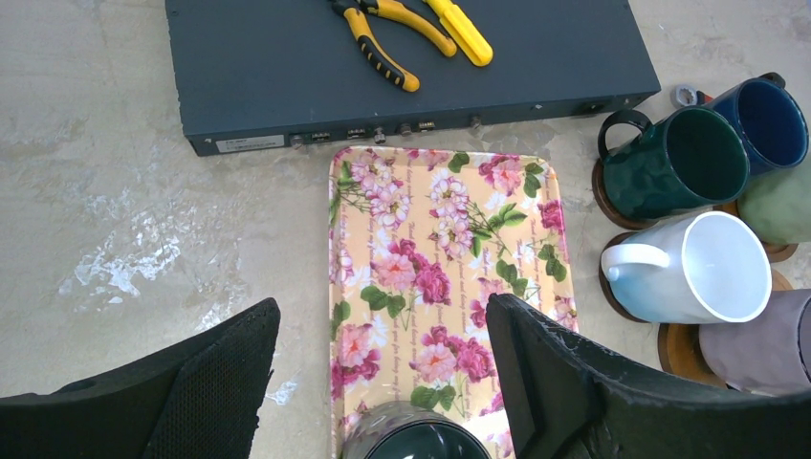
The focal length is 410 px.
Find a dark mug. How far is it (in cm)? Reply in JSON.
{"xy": [663, 174], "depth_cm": 34.1}
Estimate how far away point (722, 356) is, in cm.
35.0
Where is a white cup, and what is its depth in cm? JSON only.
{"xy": [690, 287], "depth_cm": 30.3}
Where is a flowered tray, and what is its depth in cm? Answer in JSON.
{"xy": [446, 217], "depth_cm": 36.5}
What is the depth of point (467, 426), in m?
0.327
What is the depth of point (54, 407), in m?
0.053
